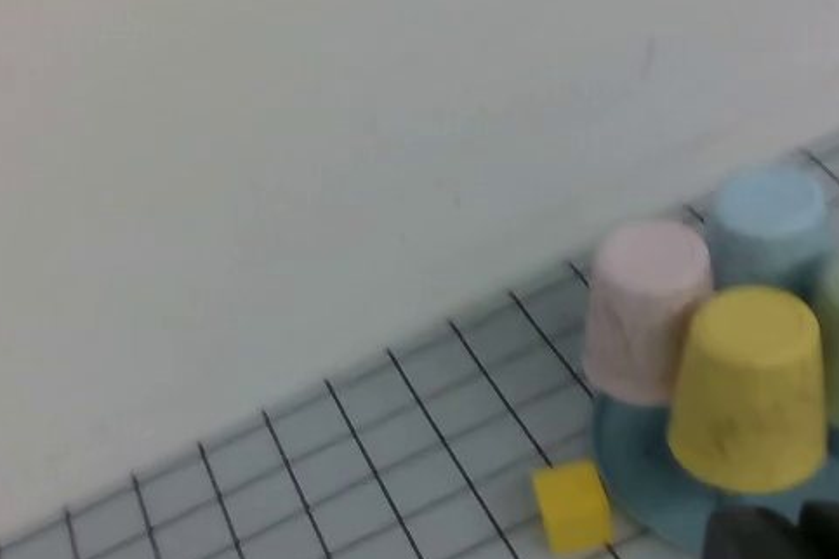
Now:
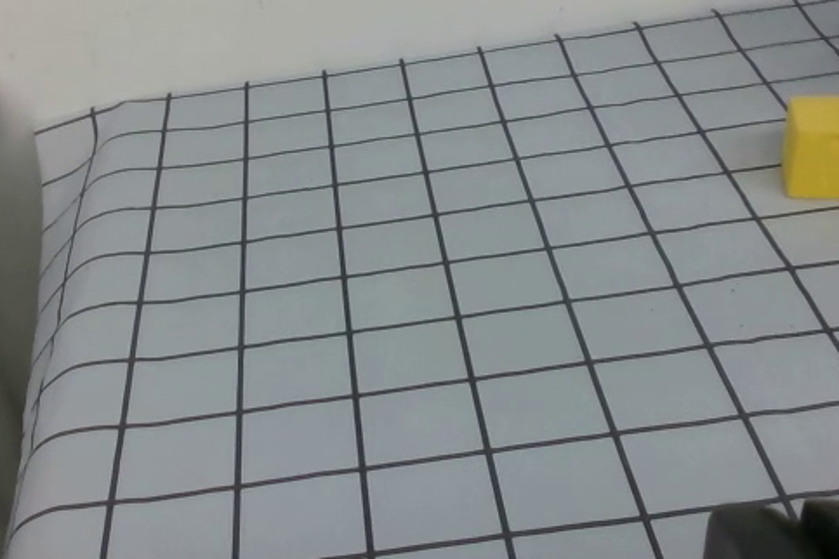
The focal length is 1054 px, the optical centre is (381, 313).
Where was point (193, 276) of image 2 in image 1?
out of view
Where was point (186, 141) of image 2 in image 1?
out of view
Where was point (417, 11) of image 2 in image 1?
[201, 408]
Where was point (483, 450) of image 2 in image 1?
out of view
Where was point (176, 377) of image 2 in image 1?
out of view
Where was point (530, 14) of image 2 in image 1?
[299, 375]
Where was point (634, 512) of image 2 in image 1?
out of view
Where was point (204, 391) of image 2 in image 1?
out of view
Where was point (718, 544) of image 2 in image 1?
on the gripper
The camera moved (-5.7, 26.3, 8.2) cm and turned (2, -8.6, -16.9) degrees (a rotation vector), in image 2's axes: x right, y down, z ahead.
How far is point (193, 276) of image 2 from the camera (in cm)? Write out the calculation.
Match in image 1: out of view, so can't triangulate
Estimated depth: about 53.3 cm
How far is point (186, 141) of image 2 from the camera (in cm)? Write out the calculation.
Match in image 1: out of view, so can't triangulate
Estimated depth: about 64.2 cm
